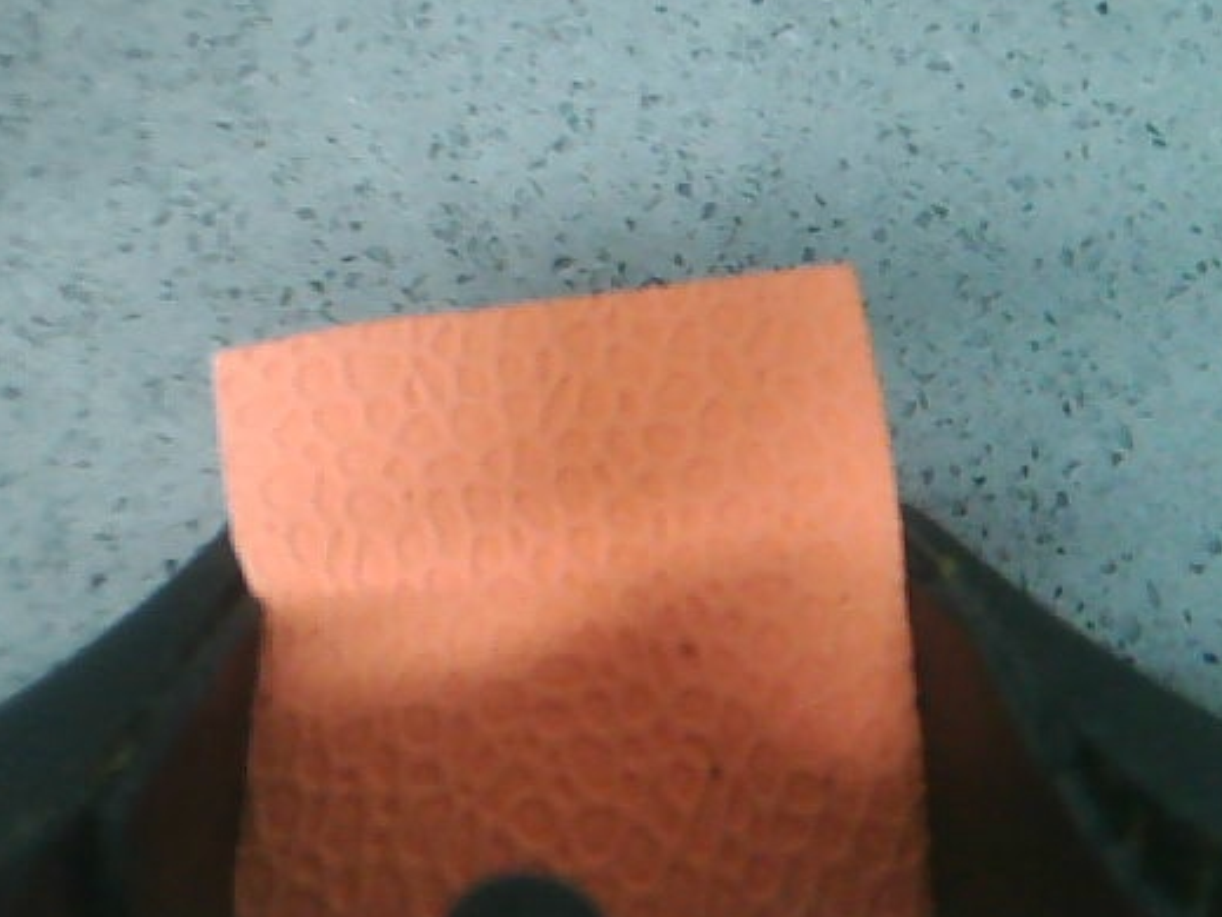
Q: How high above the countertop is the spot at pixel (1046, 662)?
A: Approximately 0.077 m
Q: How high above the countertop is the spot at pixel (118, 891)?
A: Approximately 0.086 m
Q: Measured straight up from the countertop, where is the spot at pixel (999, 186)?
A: Approximately 0.000 m
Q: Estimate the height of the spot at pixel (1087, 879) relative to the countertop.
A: Approximately 0.083 m
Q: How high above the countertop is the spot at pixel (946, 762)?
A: Approximately 0.066 m
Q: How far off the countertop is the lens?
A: Approximately 0.166 m
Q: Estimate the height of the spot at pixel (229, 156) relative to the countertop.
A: Approximately 0.000 m
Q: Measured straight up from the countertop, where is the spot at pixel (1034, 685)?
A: Approximately 0.079 m
